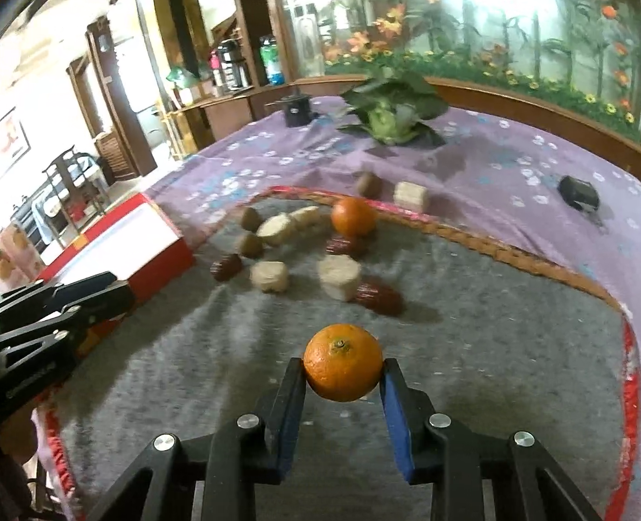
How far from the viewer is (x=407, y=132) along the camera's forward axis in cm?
37.7

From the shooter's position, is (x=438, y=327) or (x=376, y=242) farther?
(x=376, y=242)

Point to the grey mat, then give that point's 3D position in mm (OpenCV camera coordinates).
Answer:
(473, 337), at (96, 46, 155)

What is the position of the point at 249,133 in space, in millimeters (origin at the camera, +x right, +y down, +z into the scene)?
(-154, -277, 557)

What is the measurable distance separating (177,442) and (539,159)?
1.711 ft

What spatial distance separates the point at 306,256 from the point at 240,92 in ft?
5.360

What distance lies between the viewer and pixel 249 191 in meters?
0.353

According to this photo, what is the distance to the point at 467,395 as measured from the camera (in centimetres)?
13.0

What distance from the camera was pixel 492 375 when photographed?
13.4 centimetres

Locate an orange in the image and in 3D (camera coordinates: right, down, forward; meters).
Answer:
[342, 363], at (0.008, 0.039, 0.102)

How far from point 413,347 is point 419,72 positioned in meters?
1.341

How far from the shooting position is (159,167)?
3261 millimetres

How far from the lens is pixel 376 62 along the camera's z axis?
1.113 meters

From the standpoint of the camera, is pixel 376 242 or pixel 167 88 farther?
pixel 167 88

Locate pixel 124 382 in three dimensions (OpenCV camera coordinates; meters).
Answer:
(-0.156, 0.088, 0.168)

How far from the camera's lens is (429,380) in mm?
142

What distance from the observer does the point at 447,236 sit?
0.706 feet

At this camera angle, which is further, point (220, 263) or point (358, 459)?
point (220, 263)

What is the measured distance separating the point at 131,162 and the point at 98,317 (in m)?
4.135
